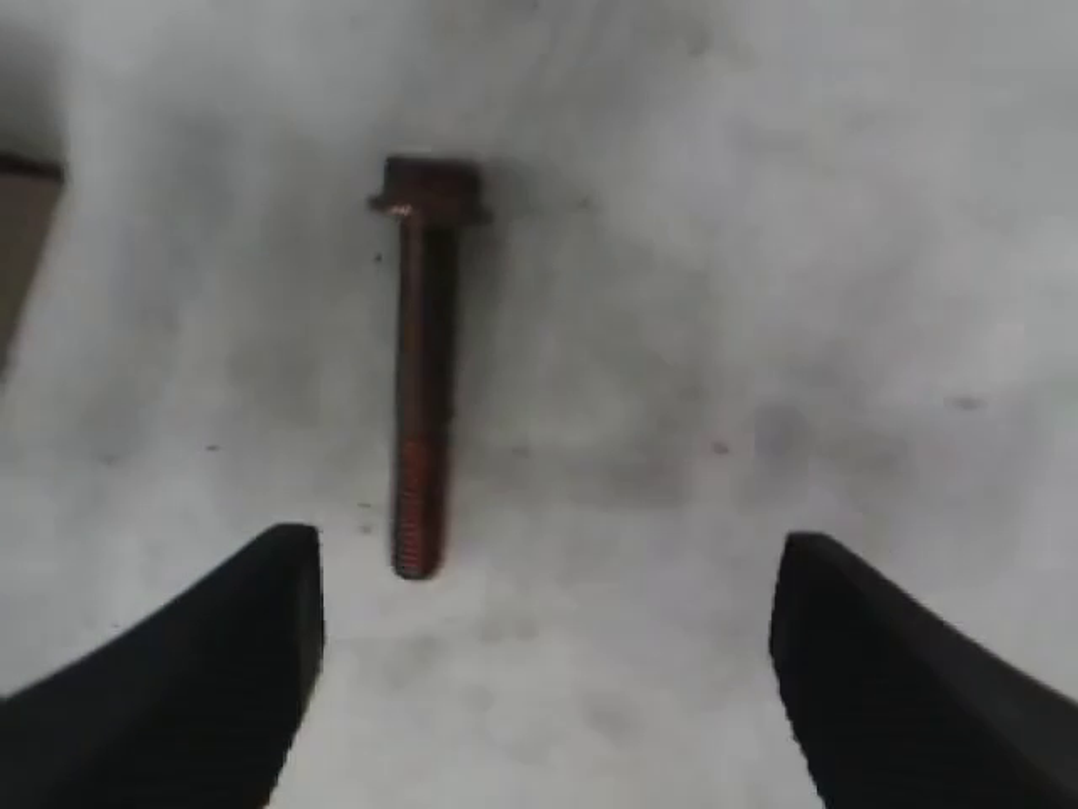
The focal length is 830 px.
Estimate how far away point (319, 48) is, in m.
0.15
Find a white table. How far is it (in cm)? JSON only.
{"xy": [809, 253], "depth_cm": 15.1}
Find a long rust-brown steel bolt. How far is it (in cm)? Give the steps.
Location: (421, 371)
Endpoints: (426, 158), (446, 505)
Size in the image = √((446 − 426)² + (505 − 158)²) = 348 px
Actual size ≈ 6.3 cm
Depth = focal length × actual size ÷ size in the image = 830 × 6.3 ÷ 348 = 15.0 cm
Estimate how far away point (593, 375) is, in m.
0.15
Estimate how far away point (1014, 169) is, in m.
0.15
